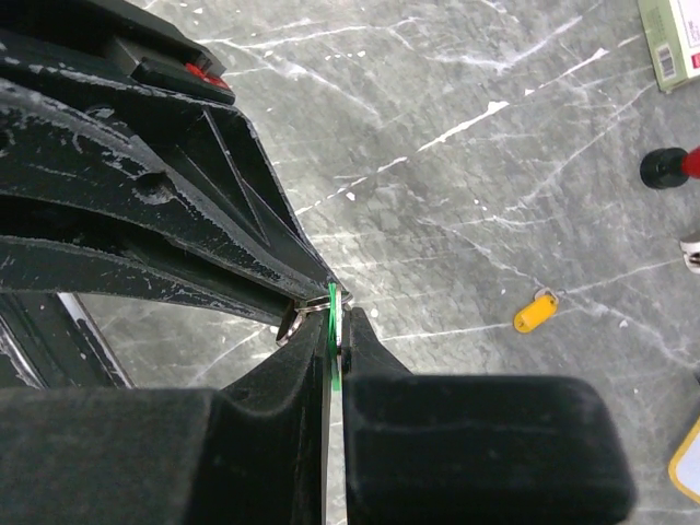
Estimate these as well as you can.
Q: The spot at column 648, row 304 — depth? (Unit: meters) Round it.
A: 0.45 m
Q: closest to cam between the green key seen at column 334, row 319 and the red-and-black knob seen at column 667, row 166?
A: The green key
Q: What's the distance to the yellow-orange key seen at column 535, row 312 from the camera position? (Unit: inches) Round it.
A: 17 in
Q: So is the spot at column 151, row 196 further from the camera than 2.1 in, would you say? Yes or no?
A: Yes
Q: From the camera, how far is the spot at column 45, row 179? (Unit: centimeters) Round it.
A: 8 cm
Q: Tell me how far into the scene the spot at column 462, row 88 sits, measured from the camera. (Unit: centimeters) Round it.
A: 40 cm
